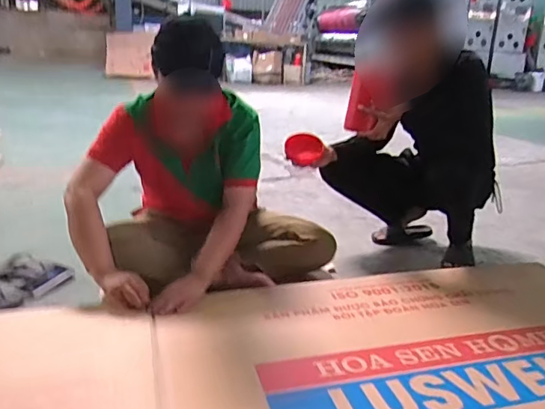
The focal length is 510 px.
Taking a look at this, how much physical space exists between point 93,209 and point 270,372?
0.620 meters

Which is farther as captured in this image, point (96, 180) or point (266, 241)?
point (266, 241)

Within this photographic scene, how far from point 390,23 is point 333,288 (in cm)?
85.5

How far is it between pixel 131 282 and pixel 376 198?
102.9 cm

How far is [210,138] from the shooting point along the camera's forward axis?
136.5 cm

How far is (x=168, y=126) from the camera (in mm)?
1355

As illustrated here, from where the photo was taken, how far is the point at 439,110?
157.9 cm

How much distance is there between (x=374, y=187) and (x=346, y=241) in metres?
0.225

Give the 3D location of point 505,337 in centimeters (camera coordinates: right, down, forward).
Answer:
(50.8, 28.9, 109.0)

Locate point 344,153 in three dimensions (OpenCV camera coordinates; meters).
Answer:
(0.266, -0.186, 1.860)

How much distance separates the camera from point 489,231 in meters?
1.909

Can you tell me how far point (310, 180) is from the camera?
258.7 cm

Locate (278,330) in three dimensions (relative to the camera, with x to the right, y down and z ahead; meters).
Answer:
(0.014, 0.275, 1.107)

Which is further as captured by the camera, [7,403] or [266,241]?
[266,241]

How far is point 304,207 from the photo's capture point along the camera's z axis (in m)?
2.316

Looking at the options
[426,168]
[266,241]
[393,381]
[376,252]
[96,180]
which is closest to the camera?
[393,381]

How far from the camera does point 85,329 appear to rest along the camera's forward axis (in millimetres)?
1081

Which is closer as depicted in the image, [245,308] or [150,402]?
[150,402]

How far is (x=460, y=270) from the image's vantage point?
137.0 centimetres

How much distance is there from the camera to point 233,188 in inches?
54.01

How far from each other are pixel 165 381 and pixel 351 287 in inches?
21.97

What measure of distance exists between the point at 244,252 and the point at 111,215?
4.188ft

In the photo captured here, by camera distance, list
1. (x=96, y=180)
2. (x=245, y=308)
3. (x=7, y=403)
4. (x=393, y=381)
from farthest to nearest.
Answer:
(x=96, y=180) > (x=245, y=308) > (x=393, y=381) > (x=7, y=403)
